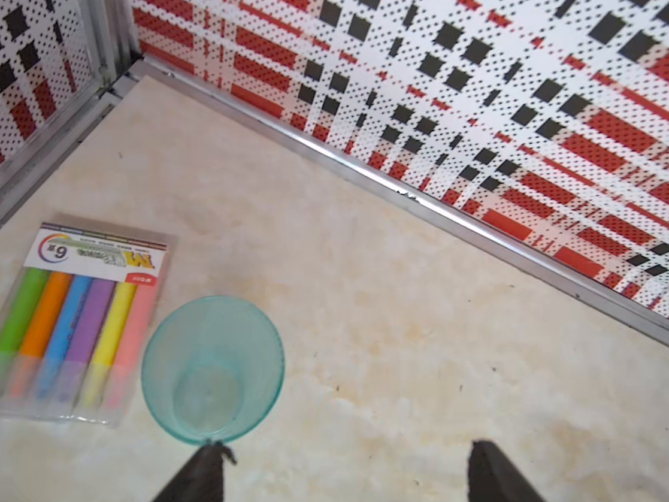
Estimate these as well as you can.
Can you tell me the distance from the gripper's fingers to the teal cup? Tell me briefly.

Close to 27.1 centimetres.

